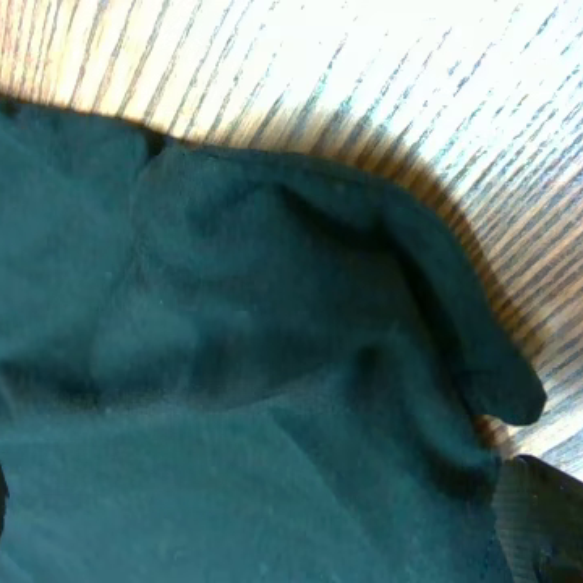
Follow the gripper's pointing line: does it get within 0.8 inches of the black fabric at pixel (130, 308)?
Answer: No.
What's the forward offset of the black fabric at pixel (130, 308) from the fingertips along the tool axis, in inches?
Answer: 3.0
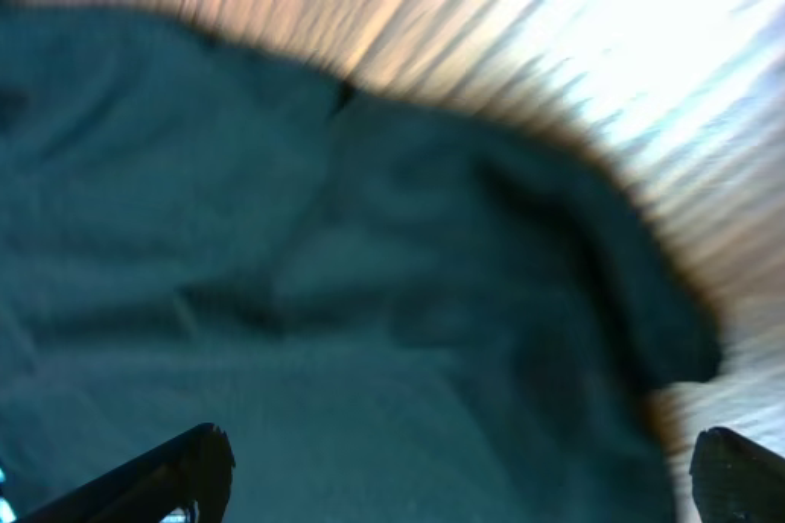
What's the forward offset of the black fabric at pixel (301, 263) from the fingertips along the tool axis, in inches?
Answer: 3.5
